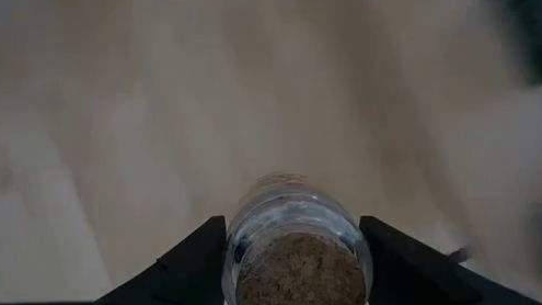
how about point (94,283), is it farther than 500 mm from the camera
Yes or no?
no
Find the depth of point (206,81). Measure in millimetres.
320
the depth at point (82,117)? Measure in millimetres.
302
Give the depth of point (462,168) relative to the camera. Measure in millimetres.
338
What's the distance from my viewpoint to point (47,30)? Measure in millimetres.
307
camera to point (90,126) distance pls
Measure in millimetres.
302
How far does point (350,200) lie from the point of view of this shot? Measure in millimetres.
321
